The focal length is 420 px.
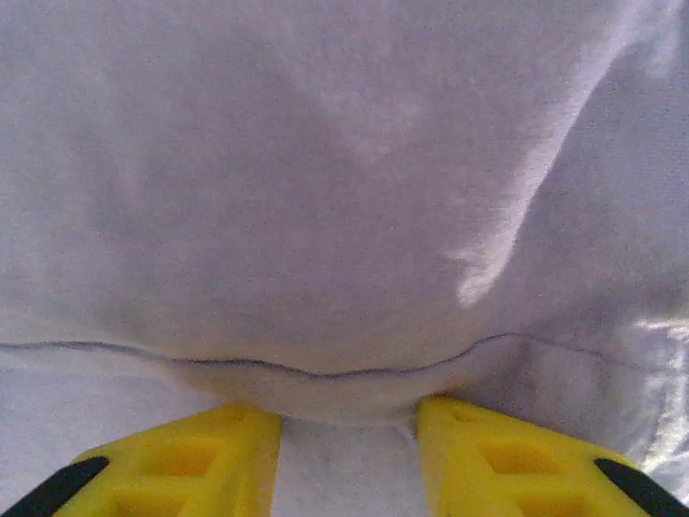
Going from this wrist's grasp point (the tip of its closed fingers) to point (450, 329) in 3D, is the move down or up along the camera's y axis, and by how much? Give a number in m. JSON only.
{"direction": "up", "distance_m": 0.021}

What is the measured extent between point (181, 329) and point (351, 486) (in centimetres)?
5.4

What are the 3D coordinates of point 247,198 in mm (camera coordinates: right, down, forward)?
(-18, -10, 73)

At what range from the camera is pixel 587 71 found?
2.56 inches

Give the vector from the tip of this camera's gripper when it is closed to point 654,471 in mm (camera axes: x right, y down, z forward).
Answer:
(69, 14, 2)

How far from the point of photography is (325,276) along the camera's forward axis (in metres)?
0.078

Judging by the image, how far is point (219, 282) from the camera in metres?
0.079

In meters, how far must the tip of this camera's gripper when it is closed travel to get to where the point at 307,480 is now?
0.021

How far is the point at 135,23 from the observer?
0.063 m

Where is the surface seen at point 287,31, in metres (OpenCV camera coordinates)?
(-0.009, -0.034, 0.063)

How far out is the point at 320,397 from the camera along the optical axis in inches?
3.50

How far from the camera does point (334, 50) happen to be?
0.064m

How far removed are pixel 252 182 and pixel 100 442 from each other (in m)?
0.071

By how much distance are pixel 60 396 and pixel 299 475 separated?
0.181 ft

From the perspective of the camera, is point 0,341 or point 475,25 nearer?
point 475,25

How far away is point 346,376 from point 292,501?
3.9 centimetres

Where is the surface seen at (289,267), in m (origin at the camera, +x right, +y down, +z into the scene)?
(-0.011, 0.002, 0.078)

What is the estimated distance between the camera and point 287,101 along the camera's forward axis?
2.64 inches

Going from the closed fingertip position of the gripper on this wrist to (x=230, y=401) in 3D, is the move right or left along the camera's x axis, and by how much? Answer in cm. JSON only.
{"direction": "left", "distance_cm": 2.5}

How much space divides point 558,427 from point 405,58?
8.2cm

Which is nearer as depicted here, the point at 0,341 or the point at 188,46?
the point at 188,46

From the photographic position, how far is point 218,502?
54 millimetres

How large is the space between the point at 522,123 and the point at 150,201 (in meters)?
0.064

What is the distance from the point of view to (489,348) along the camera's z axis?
84mm
